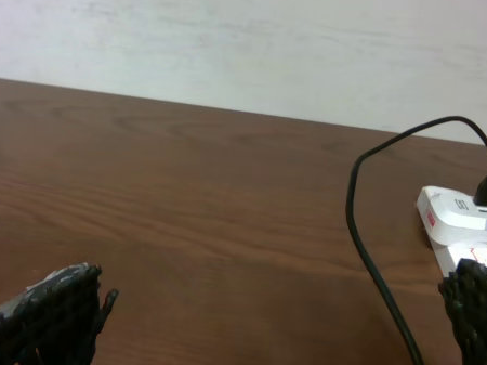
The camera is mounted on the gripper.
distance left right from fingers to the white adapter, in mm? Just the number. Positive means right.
182

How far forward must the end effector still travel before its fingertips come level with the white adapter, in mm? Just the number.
195

